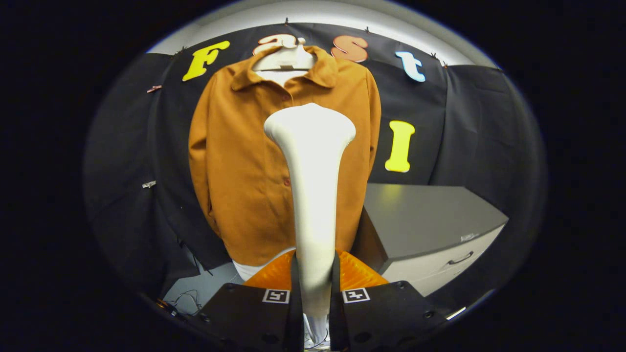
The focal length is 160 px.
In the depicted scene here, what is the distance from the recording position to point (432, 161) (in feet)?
2.739

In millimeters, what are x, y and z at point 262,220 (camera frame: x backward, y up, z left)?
(-340, -99, 124)

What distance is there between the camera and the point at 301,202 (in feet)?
0.385

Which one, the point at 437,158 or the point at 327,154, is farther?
the point at 437,158

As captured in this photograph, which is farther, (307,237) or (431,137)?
(431,137)

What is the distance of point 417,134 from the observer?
2.462 ft

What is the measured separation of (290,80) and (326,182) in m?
0.275

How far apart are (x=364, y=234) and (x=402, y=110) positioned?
77.0 cm

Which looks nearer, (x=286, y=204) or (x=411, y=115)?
(x=286, y=204)

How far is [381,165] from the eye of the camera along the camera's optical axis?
80.4 cm

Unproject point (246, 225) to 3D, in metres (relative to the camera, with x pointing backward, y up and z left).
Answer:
(-0.335, -0.113, 0.163)

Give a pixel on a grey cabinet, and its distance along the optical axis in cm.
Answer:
(430, 224), 26.4 cm

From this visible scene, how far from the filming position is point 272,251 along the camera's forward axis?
35.0 centimetres

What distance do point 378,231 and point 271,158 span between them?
0.843ft

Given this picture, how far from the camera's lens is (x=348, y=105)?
287 millimetres

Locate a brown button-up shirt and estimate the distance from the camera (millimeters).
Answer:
(239, 166), 303 millimeters

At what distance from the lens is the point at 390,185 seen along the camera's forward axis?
0.468 m

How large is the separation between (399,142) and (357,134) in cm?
60.0

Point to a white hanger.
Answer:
(284, 58)

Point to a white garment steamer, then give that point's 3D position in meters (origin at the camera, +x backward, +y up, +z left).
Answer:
(313, 195), at (-0.116, -0.010, 0.003)

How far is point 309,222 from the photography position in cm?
11.4
